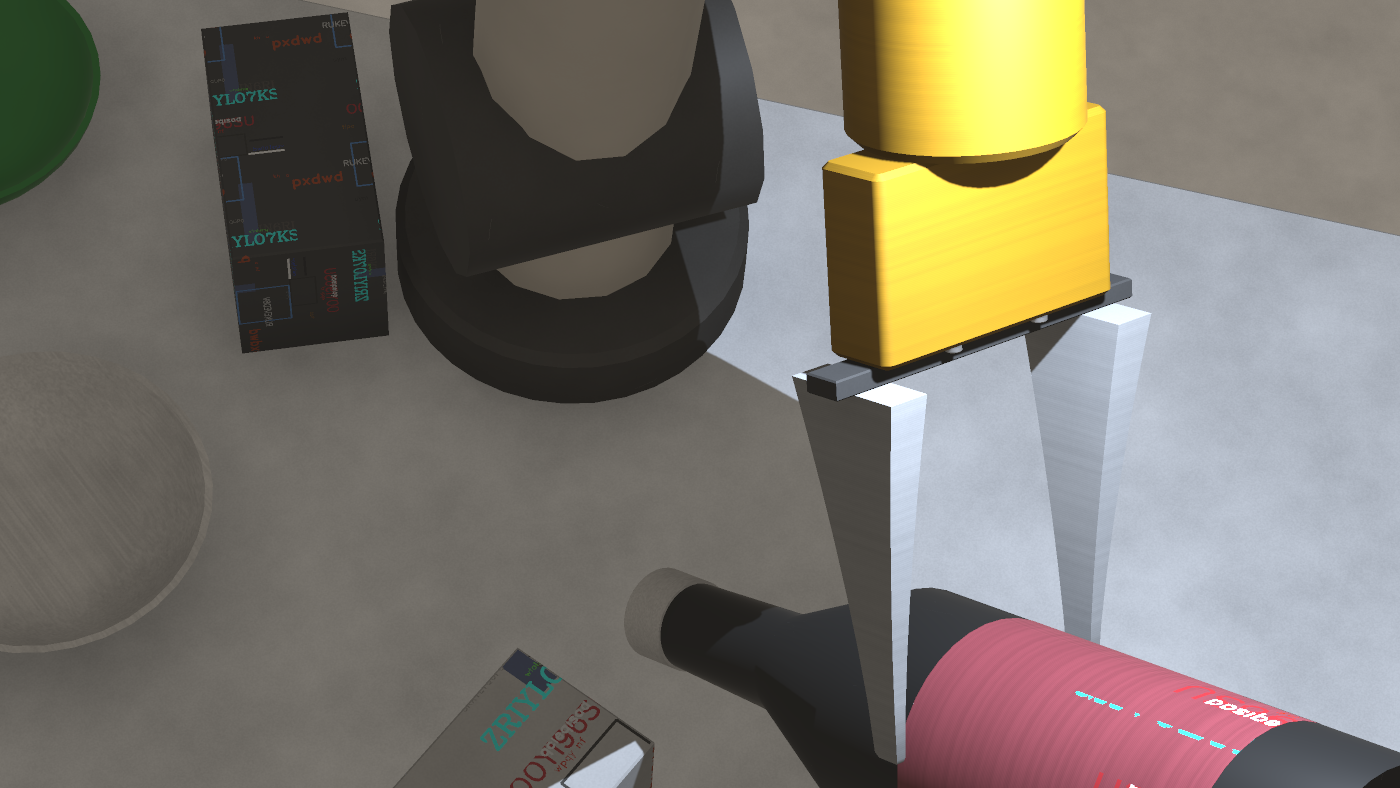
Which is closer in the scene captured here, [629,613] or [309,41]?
[629,613]

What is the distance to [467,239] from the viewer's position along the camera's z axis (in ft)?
4.89

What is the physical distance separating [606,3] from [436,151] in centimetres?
16.0

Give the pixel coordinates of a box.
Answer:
[296, 182]

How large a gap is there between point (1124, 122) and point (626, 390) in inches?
45.23

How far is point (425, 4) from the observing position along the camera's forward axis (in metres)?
1.50

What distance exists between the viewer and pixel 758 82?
2677 millimetres

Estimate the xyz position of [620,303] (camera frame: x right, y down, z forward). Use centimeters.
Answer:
(-3.2, -3.6, 157.3)

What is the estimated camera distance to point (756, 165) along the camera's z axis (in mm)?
1510

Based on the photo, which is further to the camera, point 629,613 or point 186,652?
point 186,652

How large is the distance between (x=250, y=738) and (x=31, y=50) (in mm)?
334

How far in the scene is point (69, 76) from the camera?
1644mm

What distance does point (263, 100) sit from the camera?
62.02 inches

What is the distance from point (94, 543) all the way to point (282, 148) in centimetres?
17.3

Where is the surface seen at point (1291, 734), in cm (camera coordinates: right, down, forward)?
(16.0, 9.2, 106.3)

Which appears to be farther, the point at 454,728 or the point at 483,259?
the point at 483,259

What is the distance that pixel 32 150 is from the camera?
1.64m

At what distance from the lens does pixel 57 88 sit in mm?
1647
